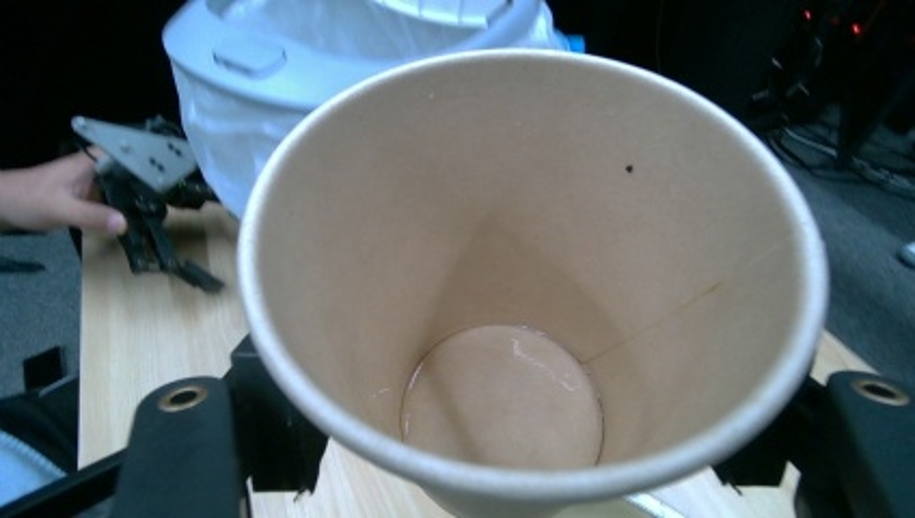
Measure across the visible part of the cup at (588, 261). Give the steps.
Real size ≈ 7.7 cm
Edge pixels: (258, 346), (806, 206)
Size in pixels = √((806 - 258)² + (346 - 206)²) = 566 px
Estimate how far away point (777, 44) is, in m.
1.440
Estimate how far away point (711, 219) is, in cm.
8.4
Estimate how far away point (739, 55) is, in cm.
146.0
